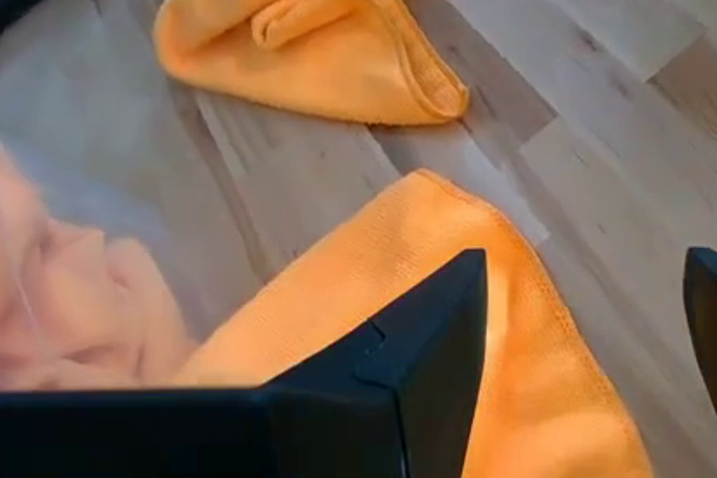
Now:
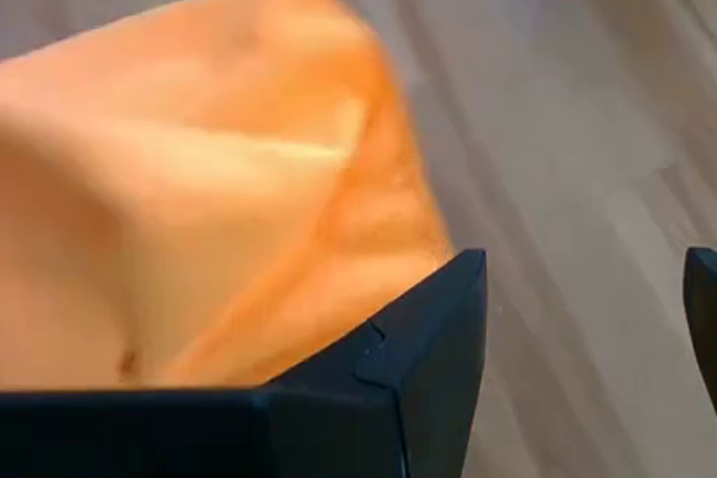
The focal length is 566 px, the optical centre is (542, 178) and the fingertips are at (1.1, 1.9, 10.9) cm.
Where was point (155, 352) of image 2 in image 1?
out of view
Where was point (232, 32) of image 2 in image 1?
[385, 244]
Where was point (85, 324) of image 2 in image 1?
out of view
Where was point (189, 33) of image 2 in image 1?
[353, 252]
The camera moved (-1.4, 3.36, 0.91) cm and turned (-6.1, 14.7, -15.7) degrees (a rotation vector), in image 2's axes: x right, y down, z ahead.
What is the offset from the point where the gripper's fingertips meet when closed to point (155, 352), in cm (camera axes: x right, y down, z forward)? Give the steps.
Same point in image 1: out of view, so can't triangulate
Depth: about 17.4 cm
Right of the camera: about -12.1 cm
Down from the camera: about 5.4 cm
Offset = (right, down, depth) - fingertips = (-12.1, 5.4, 17.4) - (1.1, 1.9, 10.9) = (-13.2, 3.5, 6.5) cm
Between the fingers? no
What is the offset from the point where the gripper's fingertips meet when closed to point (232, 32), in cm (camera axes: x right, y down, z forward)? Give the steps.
Same point in image 1: (385, 244)
Lens distortion: small
With the camera's turn undone = (385, 244) rotated by (6.1, -14.7, 15.7) degrees = (210, 117)
Disparity in y = 117 - 32 = 85 px
Pixels from centre = 117 - 178 = -61 px
Depth = (focal length * move down - pixels from centre * move ahead) / disparity = (566 * 3.36 - (-61) * 0.91) / 85 = (1901.76 - (-55.51)) / 85 = 1957.27 / 85 = 23.0 cm
Right of the camera: about -12.7 cm
Down from the camera: about -6.0 cm
Offset = (right, down, depth) - fingertips = (-12.7, -6.0, 23.0) - (1.1, 1.9, 10.9) = (-13.8, -7.9, 12.1) cm
Between the fingers? no
